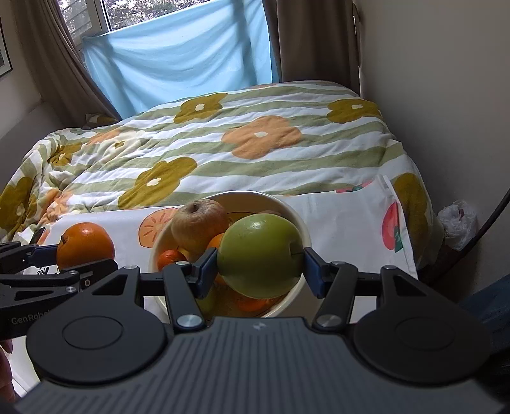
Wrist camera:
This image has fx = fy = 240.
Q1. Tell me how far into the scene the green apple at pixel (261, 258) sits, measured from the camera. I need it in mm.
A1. 113 mm

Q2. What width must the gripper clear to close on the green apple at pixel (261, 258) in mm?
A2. 46 mm

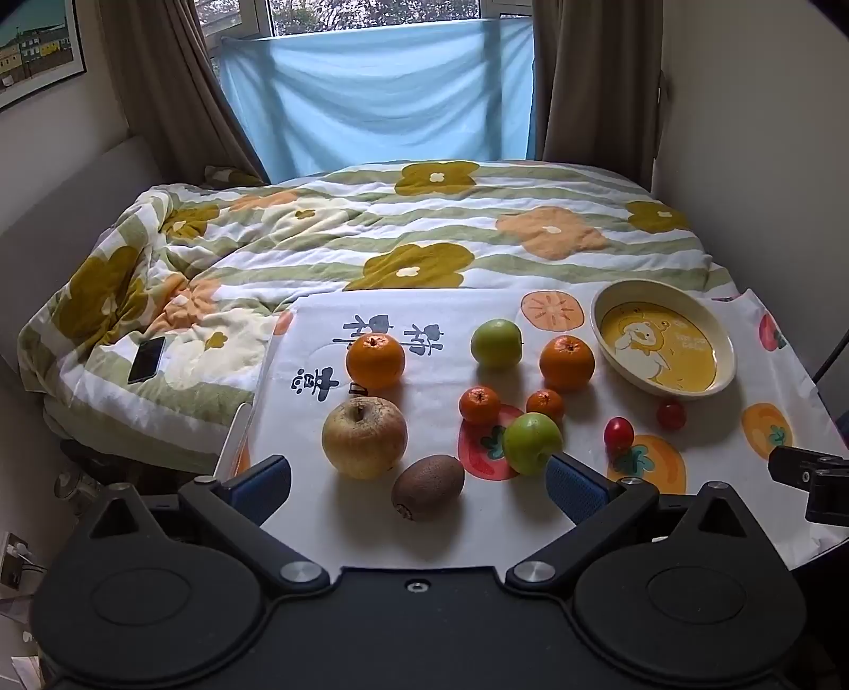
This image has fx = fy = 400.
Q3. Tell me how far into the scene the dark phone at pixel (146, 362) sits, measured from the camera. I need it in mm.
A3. 732 mm

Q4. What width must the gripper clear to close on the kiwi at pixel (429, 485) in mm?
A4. 44 mm

